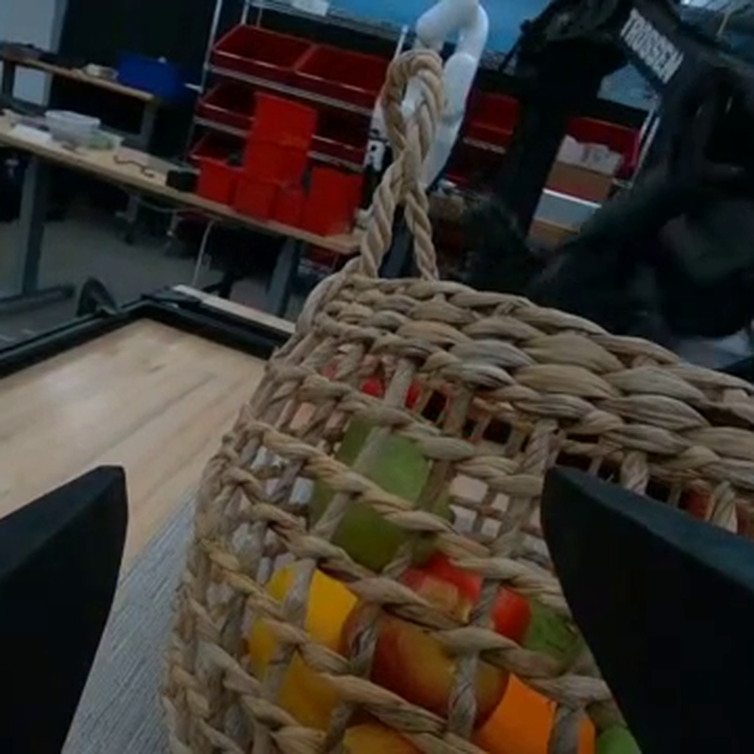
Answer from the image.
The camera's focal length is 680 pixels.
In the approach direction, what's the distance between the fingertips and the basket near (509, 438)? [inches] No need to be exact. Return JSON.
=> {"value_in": 3}
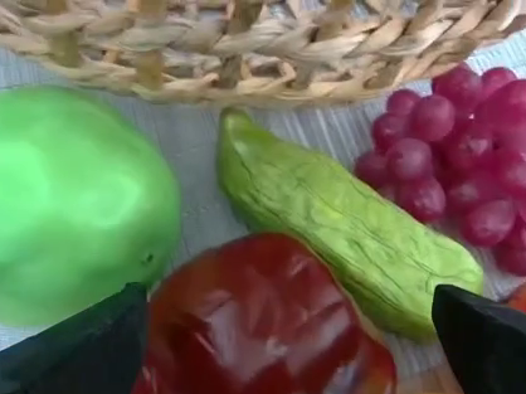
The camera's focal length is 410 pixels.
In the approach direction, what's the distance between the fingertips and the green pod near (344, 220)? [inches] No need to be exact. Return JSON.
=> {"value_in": 2}
